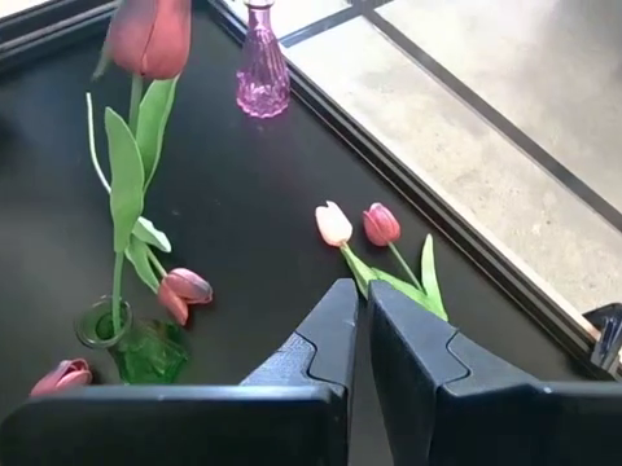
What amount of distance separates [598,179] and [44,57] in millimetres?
1805

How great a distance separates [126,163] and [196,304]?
0.234 metres

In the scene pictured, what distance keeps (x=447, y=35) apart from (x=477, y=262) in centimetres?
177.9

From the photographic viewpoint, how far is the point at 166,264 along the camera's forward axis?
0.446 metres

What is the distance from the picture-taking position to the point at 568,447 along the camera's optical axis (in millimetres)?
35

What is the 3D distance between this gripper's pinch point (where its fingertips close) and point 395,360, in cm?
3.1

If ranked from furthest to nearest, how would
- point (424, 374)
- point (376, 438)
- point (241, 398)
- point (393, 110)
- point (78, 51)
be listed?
point (393, 110)
point (78, 51)
point (376, 438)
point (424, 374)
point (241, 398)

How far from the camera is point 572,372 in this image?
41.9cm

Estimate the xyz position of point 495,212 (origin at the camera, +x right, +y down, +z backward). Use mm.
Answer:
(666, -73, -1491)

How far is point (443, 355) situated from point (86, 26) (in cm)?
66.6

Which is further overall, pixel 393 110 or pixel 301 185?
pixel 393 110

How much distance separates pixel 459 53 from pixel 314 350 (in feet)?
6.840

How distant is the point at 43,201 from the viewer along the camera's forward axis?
0.469 metres

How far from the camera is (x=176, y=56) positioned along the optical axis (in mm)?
186

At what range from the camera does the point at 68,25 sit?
0.567 metres

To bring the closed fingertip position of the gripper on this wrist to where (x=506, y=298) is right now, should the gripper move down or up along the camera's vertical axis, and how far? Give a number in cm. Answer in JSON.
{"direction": "down", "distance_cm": 5.4}

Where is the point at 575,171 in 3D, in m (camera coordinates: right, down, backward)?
(1.045, -0.243, -1.606)

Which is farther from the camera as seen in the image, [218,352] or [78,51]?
[78,51]

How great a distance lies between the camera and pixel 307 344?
7.0 cm

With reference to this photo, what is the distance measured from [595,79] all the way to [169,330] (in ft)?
7.213

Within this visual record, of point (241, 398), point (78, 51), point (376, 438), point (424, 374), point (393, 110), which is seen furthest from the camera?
point (393, 110)

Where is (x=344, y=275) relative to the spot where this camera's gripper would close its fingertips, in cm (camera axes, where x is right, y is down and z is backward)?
(2.1, 2.7, -34.5)

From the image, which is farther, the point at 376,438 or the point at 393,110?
the point at 393,110

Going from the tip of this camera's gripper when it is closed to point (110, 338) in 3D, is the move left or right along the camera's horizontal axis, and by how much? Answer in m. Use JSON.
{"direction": "left", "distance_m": 0.154}

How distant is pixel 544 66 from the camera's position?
186.6cm

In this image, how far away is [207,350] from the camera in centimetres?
40.9

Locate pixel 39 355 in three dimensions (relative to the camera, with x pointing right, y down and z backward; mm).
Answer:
(-250, 113, -397)
